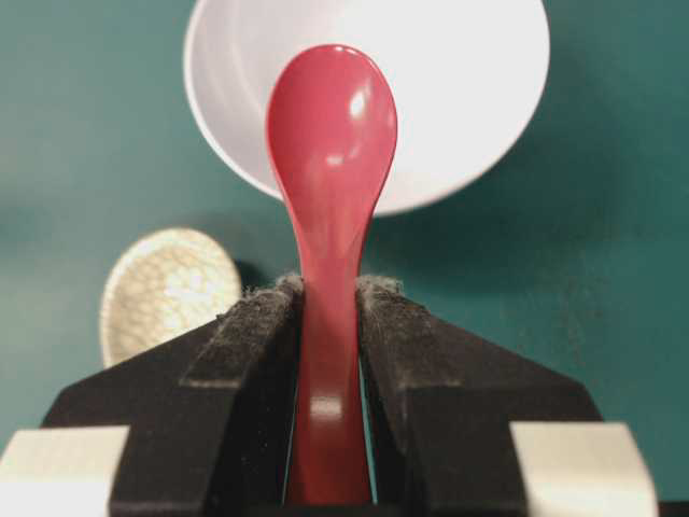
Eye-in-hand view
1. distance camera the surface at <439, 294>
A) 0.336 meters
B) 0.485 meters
A
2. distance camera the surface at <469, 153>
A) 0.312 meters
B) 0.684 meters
A
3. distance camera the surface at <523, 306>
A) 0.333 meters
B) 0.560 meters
A
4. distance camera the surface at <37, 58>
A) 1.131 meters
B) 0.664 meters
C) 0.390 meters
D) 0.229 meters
C
